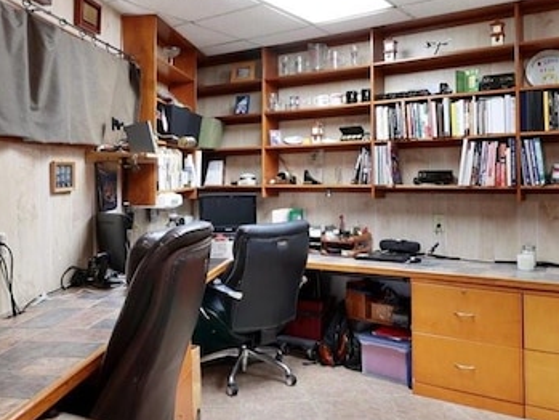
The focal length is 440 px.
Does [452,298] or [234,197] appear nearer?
[452,298]

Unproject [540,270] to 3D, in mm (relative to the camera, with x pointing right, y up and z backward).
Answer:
(1640, -365, -3030)

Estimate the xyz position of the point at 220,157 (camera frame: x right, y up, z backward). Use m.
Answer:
(-0.59, 0.51, -4.20)

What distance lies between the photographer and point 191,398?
2.26 metres

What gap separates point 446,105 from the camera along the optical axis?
3204mm

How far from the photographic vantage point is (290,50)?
151 inches

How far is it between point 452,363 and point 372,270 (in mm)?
707

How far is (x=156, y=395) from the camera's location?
132 centimetres

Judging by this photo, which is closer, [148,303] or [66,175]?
[148,303]

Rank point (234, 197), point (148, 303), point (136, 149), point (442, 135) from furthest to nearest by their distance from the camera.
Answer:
point (234, 197)
point (442, 135)
point (136, 149)
point (148, 303)

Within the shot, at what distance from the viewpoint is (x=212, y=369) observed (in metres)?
3.27

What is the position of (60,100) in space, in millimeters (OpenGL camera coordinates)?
(-1112, 558, -2103)

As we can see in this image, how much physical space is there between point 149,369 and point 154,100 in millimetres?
2181

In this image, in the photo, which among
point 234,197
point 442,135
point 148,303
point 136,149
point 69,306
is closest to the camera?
point 148,303

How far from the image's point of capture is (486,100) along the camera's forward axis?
10.2ft

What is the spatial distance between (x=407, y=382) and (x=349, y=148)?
1767 mm

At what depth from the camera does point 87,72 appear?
2.35 metres

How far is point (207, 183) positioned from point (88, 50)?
6.13 feet

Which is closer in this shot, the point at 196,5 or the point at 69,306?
the point at 69,306

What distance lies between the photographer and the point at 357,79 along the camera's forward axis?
3717mm

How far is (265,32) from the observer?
340 centimetres

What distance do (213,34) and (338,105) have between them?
1.14 metres

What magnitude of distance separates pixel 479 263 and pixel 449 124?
1.00 metres
